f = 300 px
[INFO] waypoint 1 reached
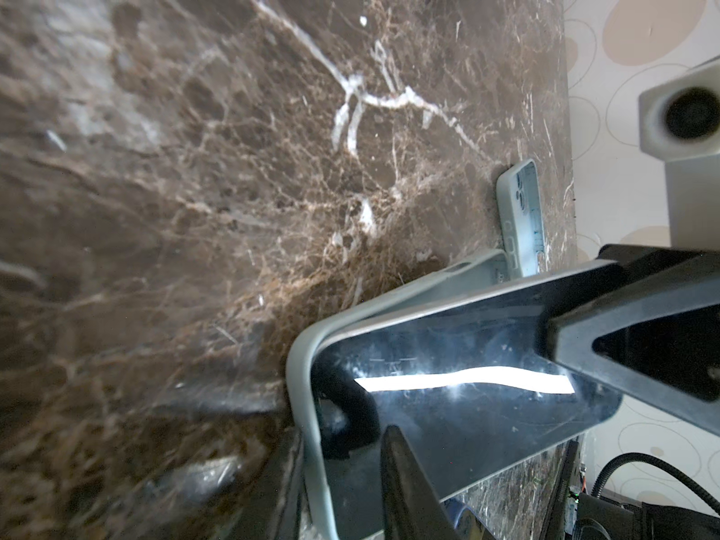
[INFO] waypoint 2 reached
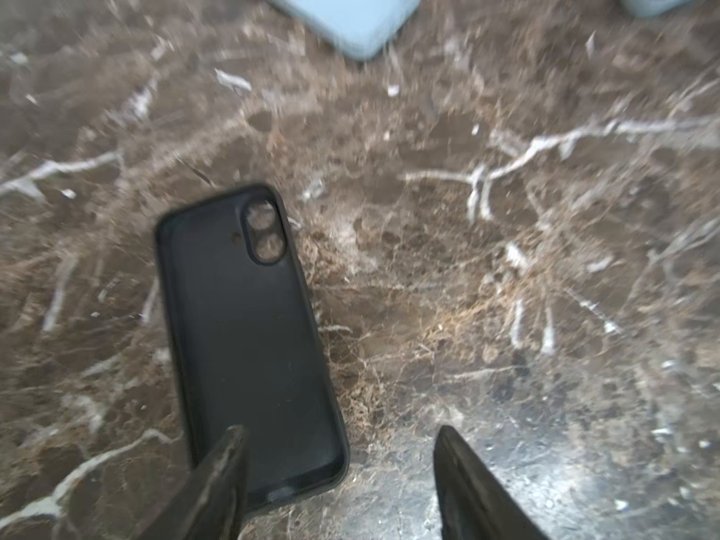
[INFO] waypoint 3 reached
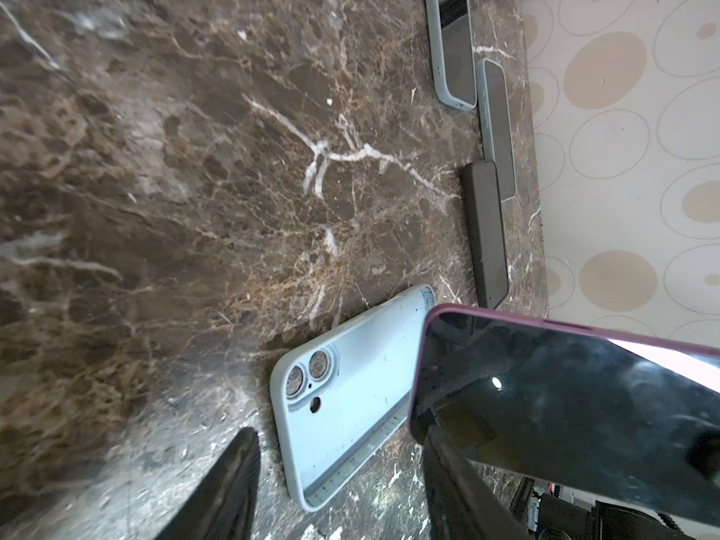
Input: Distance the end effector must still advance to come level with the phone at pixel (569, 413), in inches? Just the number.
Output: 1.0
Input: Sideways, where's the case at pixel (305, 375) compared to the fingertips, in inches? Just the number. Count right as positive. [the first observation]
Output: -0.4
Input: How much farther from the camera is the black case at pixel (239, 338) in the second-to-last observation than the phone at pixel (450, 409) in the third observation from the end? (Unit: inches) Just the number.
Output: 1.9
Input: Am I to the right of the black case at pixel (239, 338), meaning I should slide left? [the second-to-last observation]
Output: Yes
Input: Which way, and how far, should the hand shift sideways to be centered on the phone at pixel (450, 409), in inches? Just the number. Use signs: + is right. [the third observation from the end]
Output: 1.6
